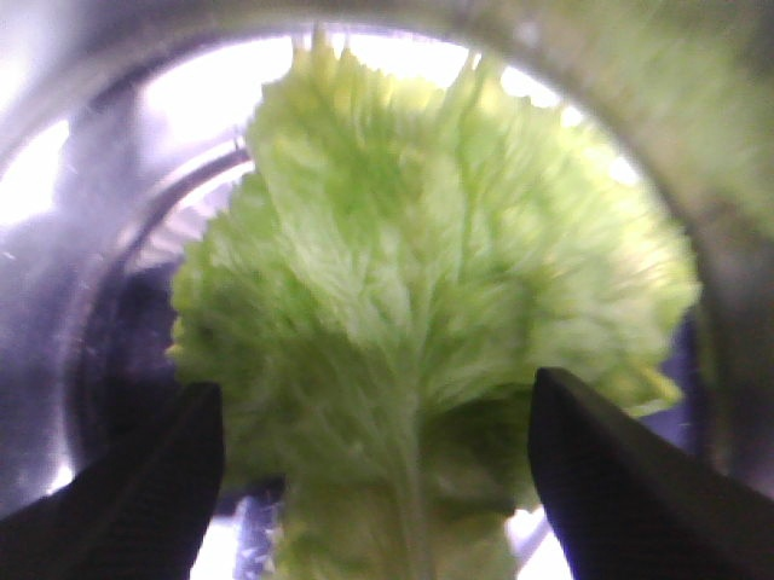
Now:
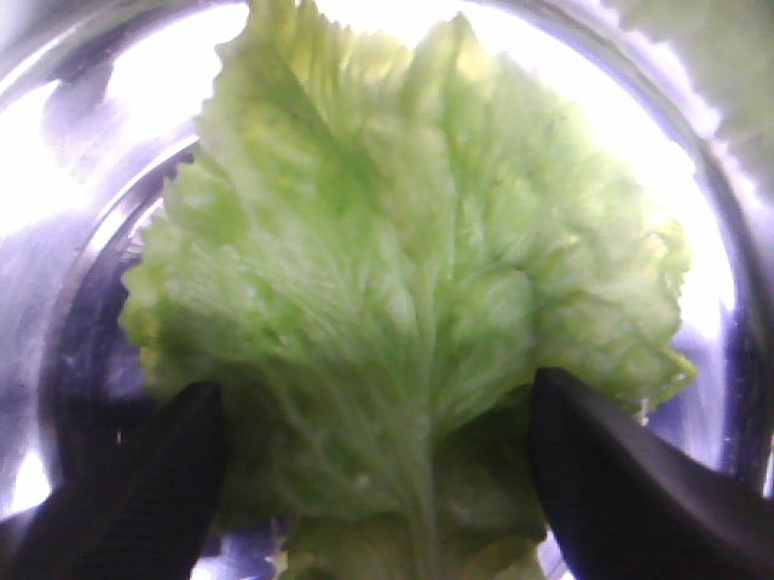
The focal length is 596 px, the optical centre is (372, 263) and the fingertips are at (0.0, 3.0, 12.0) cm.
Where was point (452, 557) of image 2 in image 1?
[434, 525]
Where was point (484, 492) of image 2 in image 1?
[466, 469]
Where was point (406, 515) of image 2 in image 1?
[393, 483]
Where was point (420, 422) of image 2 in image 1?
[409, 399]
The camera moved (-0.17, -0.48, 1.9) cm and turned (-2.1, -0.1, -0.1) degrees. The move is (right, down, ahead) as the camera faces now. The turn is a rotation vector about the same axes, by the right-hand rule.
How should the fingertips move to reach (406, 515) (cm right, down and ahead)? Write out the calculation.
In image 1: (393, 483)
Lens distortion: small
Corrected for the turn = (393, 483) rotated by (2.1, 0.1, 0.1) degrees = (393, 459)
Shift in y = 459 − 515 = -56 px
Pixels from centre = 459 − 263 = 196 px
Depth = (focal length × move down − pixels from centre × move ahead) ÷ shift = (596 × (-0.48) − 196 × 1.9) ÷ (-56) = (-286.08 − 372.4) ÷ (-56) = -658.48 ÷ (-56) = 11.8 cm
Right of the camera = (x − centre x) × depth ÷ focal length = (406 − 372) × 11.8 ÷ 596 = 0.7 cm
Down from the camera = (y − centre y) × depth ÷ focal length = (515 − 263) × 11.8 ÷ 596 = 5.0 cm
Offset = (right, down, depth) − fingertips = (0.7, 5.0, 11.8) − (0.0, 3.0, 12.0) = (0.7, 2.0, -0.2) cm
Is that point where the fingertips would close? maybe
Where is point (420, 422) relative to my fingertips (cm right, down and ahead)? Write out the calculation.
In image 1: (409, 399)
Lens distortion: small
Corrected for the turn = (409, 399) rotated by (2.1, 0.1, 0.1) degrees = (410, 376)
Shift in y = 376 − 422 = -46 px
Pixels from centre = 376 − 263 = 113 px
Depth = (focal length × move down − pixels from centre × move ahead) ÷ shift = (596 × (-0.48) − 113 × 1.9) ÷ (-46) = (-286.08 − 214.7) ÷ (-46) = -500.78 ÷ (-46) = 10.9 cm
Right of the camera = (x − centre x) × depth ÷ focal length = (420 − 372) × 10.9 ÷ 596 = 0.9 cm
Down from the camera = (y − centre y) × depth ÷ focal length = (422 − 263) × 10.9 ÷ 596 = 2.9 cm
Offset = (right, down, depth) − fingertips = (0.9, 2.9, 10.9) − (0.0, 3.0, 12.0) = (0.9, -0.1, -1.1) cm
Is that point where the fingertips would close? yes
